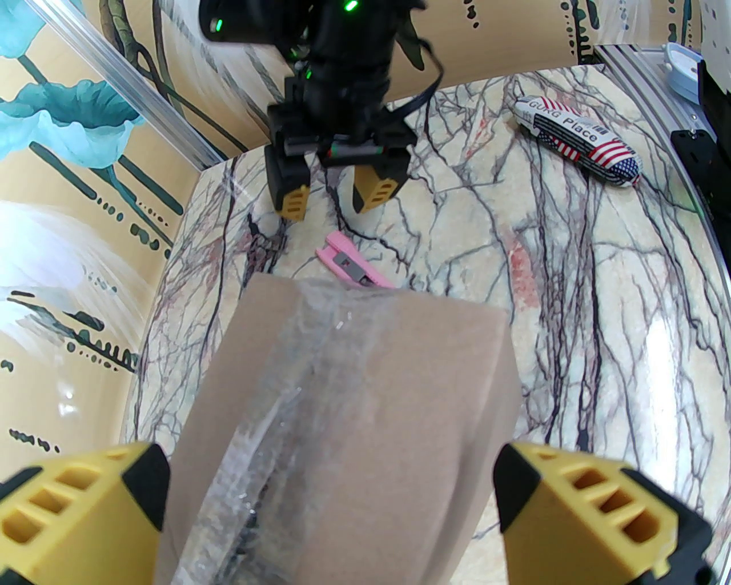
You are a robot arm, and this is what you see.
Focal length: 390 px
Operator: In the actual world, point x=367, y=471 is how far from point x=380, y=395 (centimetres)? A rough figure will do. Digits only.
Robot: 3
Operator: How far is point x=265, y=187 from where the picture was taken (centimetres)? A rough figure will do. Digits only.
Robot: 53
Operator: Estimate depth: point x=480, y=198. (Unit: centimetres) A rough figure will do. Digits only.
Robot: 35
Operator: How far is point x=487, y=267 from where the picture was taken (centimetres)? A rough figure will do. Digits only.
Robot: 32
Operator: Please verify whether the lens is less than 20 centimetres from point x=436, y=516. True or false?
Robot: True
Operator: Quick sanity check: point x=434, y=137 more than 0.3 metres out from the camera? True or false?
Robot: True
